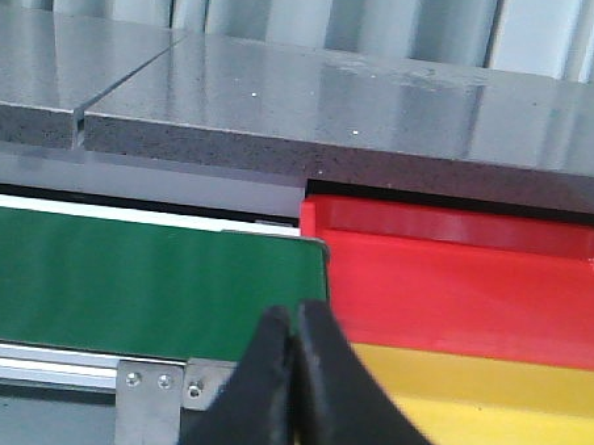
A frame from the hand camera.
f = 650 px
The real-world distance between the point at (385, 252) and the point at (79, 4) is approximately 86 cm.
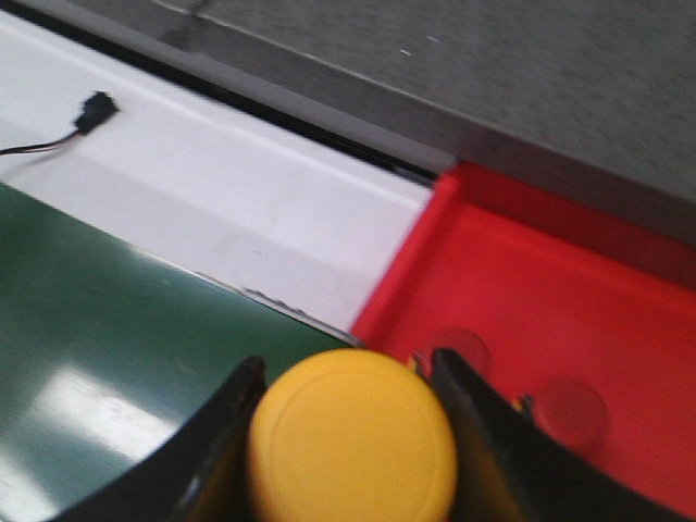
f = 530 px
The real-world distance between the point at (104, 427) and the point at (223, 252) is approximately 16 cm.
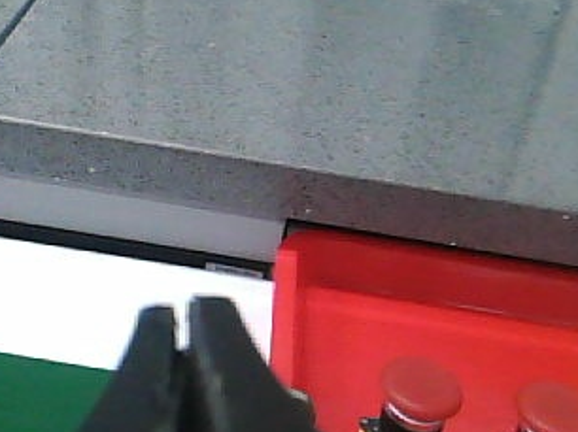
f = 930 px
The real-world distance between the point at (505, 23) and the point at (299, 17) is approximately 20 cm.
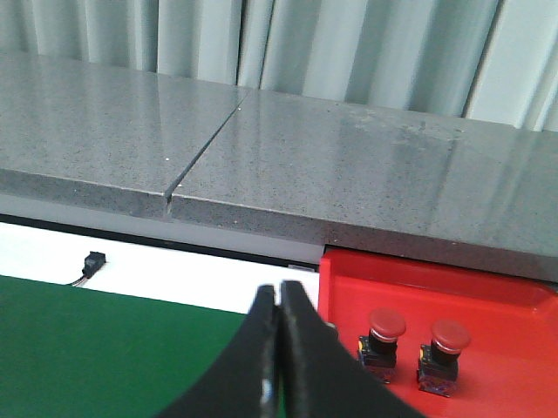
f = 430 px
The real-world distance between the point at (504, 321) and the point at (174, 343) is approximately 43 cm.
